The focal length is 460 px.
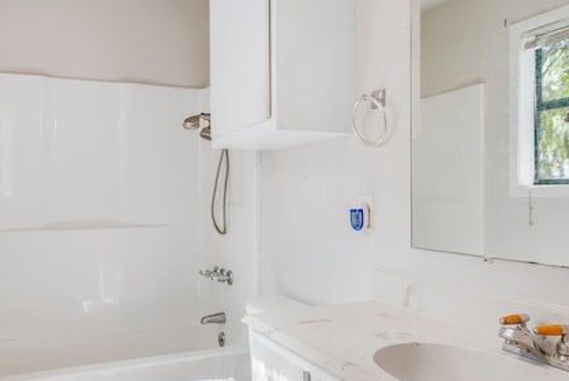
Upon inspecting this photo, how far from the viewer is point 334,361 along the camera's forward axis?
0.99 m

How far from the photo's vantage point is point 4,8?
8.63 feet

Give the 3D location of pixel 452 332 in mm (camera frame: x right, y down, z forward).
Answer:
(428, 368, 1247)

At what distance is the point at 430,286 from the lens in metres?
1.38

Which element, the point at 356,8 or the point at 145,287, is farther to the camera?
the point at 145,287

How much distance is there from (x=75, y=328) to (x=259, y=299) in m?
1.40

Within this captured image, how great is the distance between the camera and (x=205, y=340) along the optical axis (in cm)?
298

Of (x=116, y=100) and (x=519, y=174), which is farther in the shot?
(x=116, y=100)

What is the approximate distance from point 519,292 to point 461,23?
0.74 meters

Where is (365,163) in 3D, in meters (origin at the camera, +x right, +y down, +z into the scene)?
(0.28, -0.10, 1.69)

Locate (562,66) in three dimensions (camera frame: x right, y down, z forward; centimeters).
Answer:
(62, -28, 113)

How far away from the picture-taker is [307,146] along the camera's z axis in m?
2.03

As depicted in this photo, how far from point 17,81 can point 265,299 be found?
196 cm

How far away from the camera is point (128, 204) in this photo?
9.71 feet

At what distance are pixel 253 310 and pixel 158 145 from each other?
1.52 metres

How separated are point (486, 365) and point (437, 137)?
0.64 m

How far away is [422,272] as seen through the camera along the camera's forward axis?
145 cm

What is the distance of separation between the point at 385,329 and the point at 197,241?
2.08 m

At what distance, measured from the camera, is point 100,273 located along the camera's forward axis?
283 centimetres

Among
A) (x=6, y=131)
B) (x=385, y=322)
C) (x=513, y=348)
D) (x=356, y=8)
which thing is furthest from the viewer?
(x=6, y=131)

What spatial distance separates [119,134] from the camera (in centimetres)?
293

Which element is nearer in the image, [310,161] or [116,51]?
[310,161]

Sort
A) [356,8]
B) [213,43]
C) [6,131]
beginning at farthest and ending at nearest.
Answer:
[6,131]
[213,43]
[356,8]
